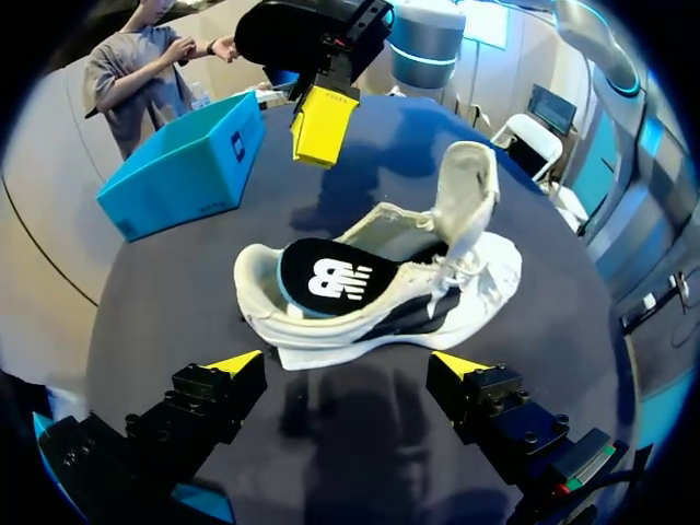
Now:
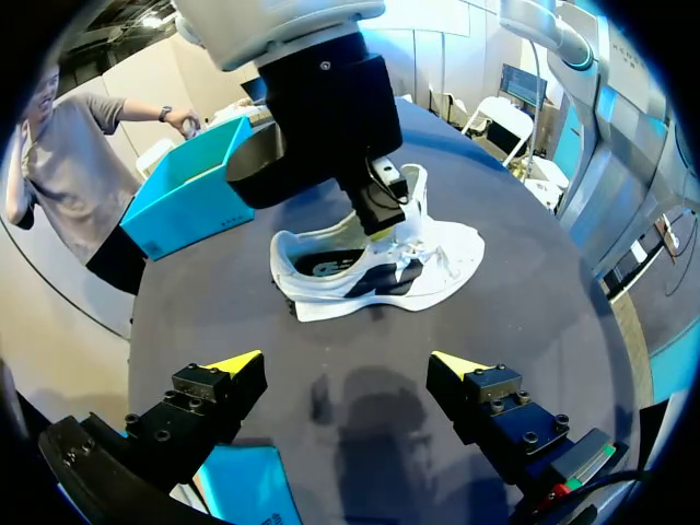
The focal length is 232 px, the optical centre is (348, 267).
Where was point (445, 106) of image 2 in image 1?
[471, 118]
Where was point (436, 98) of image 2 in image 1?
[463, 109]
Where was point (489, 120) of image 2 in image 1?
[514, 139]
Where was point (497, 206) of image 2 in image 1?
[533, 231]
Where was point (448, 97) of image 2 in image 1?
[476, 109]
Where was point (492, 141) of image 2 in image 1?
[515, 161]
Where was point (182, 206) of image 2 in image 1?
[159, 182]
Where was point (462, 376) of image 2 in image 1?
on the gripper
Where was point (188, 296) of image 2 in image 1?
[152, 291]
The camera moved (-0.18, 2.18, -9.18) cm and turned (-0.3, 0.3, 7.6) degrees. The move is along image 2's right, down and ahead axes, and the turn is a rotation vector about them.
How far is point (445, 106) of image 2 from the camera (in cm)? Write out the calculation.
In image 1: (471, 118)
Lens distortion: too large to triangulate
Estimated depth ~ 148.3 cm
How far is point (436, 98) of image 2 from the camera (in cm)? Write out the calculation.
In image 1: (463, 109)
Lens distortion: too large to triangulate
Estimated depth ~ 154.0 cm
